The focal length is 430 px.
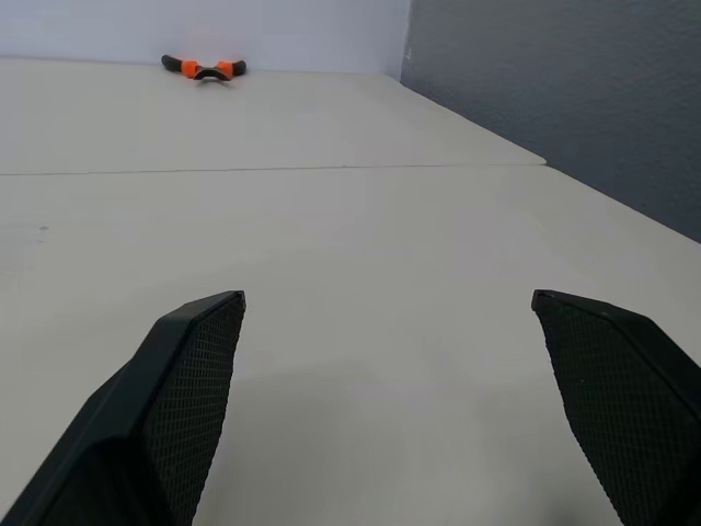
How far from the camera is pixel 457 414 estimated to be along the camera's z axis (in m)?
0.137

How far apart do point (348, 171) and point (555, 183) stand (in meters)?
0.186

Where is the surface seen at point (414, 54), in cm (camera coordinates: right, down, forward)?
(11.5, -35.3, 72.4)

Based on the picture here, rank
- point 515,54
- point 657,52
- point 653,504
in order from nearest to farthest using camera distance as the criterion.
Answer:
point 653,504 < point 657,52 < point 515,54

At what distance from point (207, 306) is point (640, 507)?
8.1 centimetres

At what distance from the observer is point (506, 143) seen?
46.3cm

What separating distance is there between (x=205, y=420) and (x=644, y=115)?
487 millimetres

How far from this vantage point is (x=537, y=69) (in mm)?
508

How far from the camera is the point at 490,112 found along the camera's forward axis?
0.589 meters

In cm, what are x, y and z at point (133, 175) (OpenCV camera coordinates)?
(-14.9, -6.2, 30.1)

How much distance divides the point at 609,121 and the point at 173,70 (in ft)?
1.811

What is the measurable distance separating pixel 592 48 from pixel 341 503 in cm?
50.8

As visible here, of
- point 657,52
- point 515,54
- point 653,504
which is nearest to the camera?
point 653,504

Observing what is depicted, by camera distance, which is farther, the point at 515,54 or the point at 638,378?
the point at 515,54

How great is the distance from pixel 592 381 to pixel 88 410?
8.4 centimetres

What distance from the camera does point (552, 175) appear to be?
39.8 centimetres

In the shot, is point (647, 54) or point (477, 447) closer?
point (477, 447)

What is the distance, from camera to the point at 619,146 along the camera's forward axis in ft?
1.438

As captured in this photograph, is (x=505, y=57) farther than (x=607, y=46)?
Yes

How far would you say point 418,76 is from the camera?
2.378 ft

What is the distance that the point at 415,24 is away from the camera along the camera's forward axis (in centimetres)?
70.6

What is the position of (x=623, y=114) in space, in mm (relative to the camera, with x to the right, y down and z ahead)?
(277, -149, 428)

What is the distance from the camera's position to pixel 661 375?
0.208 feet
